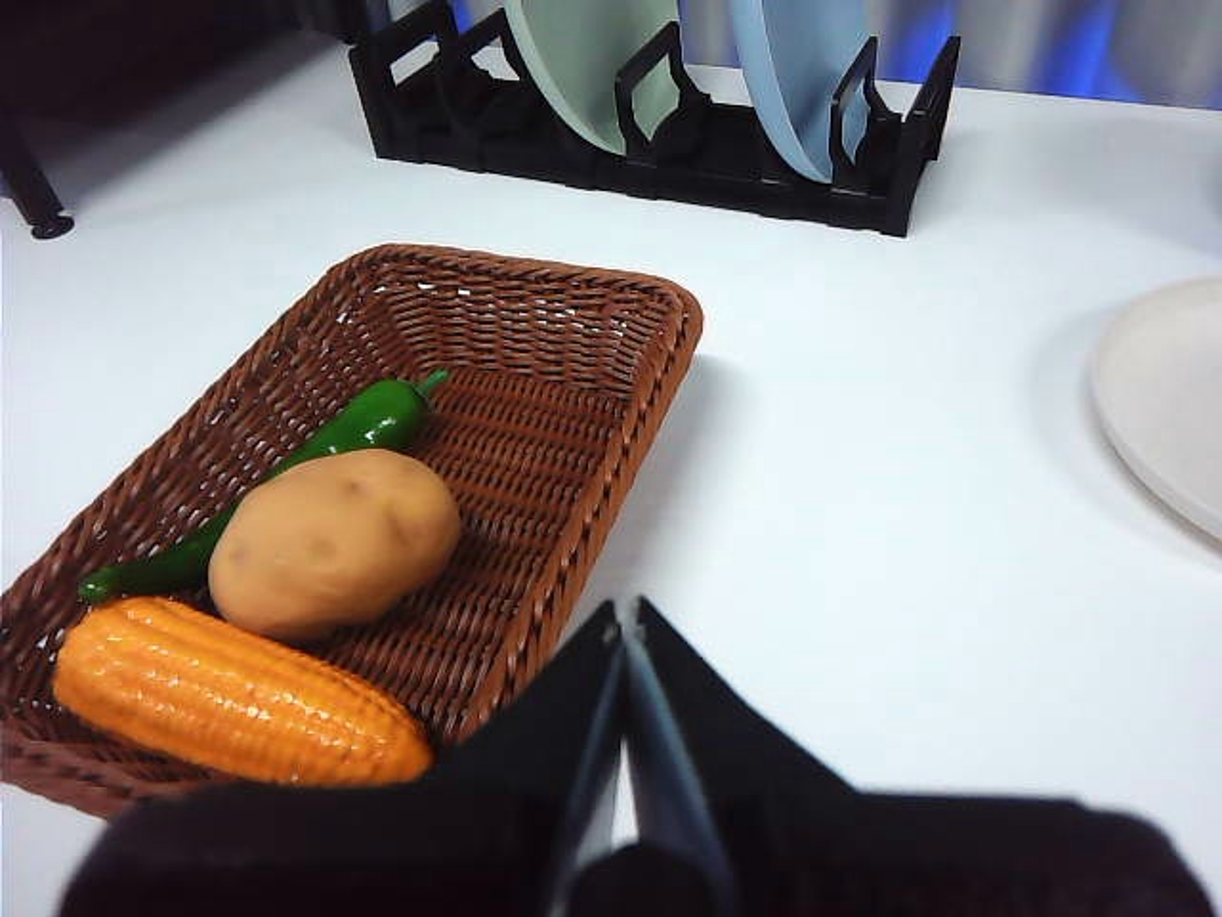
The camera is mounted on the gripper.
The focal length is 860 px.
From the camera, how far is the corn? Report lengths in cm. 27.7 cm
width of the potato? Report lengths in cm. 8.8 cm
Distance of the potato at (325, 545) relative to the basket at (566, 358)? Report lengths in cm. 16.9 cm
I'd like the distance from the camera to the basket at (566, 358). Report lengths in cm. 43.0 cm
